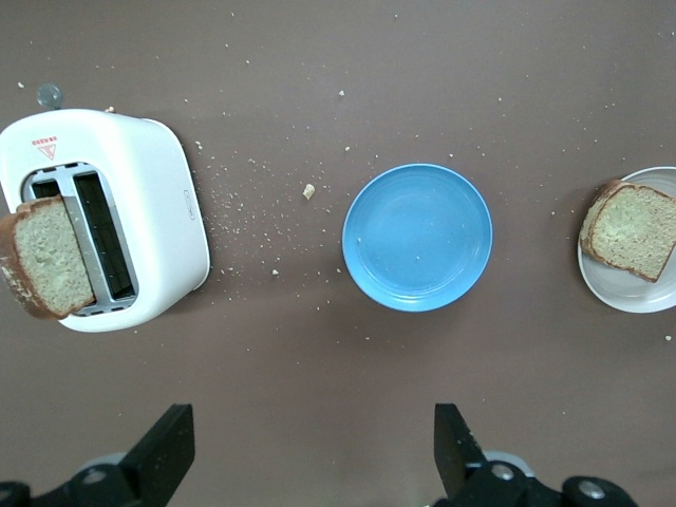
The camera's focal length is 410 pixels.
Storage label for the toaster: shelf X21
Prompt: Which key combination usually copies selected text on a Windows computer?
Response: Ctrl + C

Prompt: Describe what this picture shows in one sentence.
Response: A white toaster with a slice of bread resting on it sits on a crumb-covered brown surface beside two plates, one of them holding bread, with two black gripper fingers at the bottom edge.

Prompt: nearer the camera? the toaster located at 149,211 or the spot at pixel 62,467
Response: the toaster located at 149,211

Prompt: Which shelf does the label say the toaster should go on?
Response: Shelf X21

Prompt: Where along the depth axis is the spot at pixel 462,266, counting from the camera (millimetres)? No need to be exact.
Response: ~560 millimeters

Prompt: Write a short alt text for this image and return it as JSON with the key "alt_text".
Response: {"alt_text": "Overhead view of a toaster, slices of bread and two plates on a brown surface scattered with crumbs"}

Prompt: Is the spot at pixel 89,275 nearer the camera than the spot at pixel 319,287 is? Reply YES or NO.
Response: YES

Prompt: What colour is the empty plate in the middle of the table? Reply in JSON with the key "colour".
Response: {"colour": "blue"}

